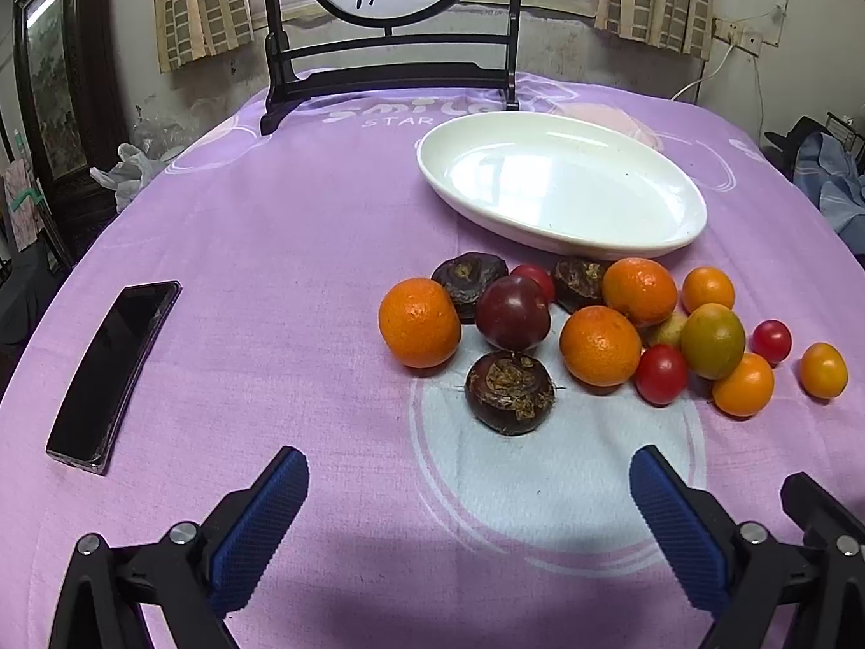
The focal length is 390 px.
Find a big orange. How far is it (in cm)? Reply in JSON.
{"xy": [419, 323], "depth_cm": 18.1}
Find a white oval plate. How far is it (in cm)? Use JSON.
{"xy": [550, 182], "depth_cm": 33.0}
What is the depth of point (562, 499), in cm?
16.3
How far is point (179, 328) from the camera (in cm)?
21.8
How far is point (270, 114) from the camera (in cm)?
43.9
